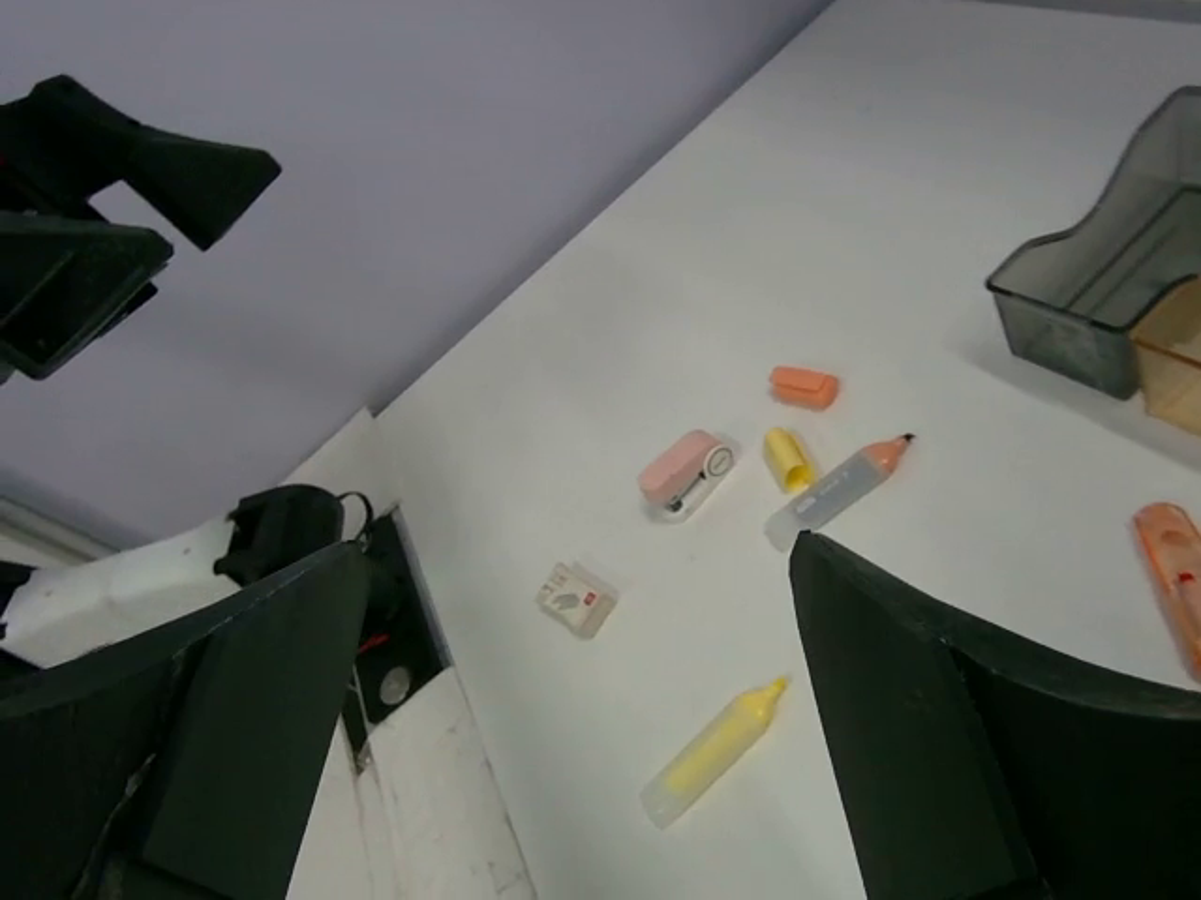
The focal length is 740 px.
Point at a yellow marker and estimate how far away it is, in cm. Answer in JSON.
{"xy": [747, 713], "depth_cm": 39.9}
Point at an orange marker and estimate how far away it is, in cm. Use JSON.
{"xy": [877, 460], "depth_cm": 44.0}
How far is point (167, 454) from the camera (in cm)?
77.2
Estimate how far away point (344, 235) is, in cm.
72.2
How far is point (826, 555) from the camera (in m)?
0.128
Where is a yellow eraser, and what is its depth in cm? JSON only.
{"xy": [790, 464], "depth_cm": 46.3}
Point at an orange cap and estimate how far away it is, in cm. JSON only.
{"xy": [811, 389], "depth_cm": 49.1}
